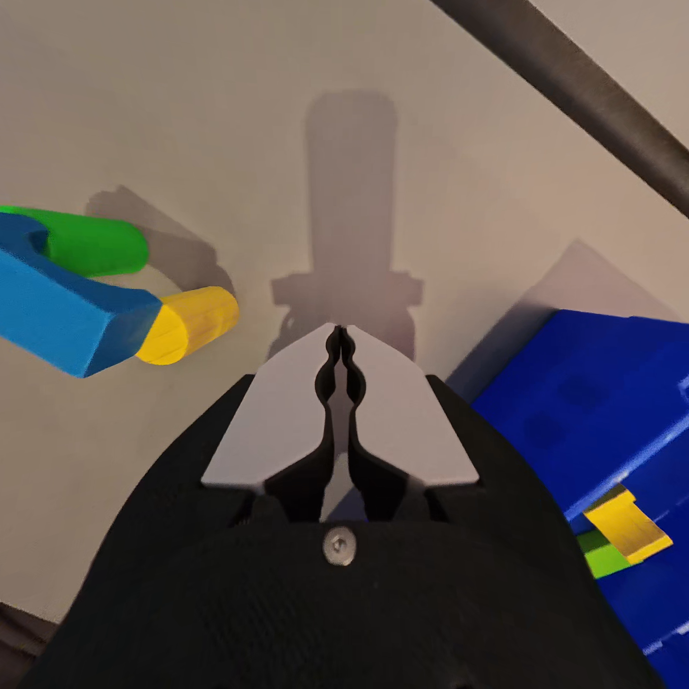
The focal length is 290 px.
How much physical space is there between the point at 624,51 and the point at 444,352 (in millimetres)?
174

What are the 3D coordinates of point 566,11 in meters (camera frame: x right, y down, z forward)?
(0.107, -0.161, 0.139)

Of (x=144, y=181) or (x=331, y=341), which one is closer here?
(x=331, y=341)

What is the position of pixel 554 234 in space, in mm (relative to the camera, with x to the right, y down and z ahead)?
(123, -64, 170)

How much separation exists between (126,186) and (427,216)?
0.176 metres

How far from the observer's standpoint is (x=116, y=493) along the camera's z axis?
0.781 feet

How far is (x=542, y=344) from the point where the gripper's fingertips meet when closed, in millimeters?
123

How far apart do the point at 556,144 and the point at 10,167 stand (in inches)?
12.08

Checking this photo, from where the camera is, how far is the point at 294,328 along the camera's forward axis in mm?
192

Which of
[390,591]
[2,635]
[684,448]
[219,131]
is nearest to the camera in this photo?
[390,591]

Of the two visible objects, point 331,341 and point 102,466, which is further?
point 102,466

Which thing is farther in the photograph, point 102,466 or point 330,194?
point 102,466

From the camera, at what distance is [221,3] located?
0.465 feet

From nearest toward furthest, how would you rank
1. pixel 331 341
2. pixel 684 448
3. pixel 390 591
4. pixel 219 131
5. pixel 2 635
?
1. pixel 390 591
2. pixel 331 341
3. pixel 219 131
4. pixel 684 448
5. pixel 2 635

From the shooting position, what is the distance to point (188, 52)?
148mm

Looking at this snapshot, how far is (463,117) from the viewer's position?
0.154 metres

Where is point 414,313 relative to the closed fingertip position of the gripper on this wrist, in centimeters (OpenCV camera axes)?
(4.6, -1.4, 4.1)

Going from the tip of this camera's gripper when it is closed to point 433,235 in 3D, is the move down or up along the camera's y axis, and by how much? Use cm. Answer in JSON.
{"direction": "up", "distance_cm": 5.8}

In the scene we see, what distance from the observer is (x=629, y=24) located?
0.460 feet

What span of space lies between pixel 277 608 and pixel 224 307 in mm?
152

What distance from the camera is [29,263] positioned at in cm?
9.4

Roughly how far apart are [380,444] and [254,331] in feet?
0.468

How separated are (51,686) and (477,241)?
209mm

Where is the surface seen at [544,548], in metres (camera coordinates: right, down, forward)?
(0.037, 0.038, 0.054)

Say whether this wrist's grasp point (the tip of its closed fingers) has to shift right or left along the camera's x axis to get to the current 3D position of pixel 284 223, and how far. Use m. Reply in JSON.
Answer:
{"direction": "left", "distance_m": 0.035}

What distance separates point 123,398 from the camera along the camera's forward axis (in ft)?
0.691

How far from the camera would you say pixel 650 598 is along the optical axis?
0.685ft
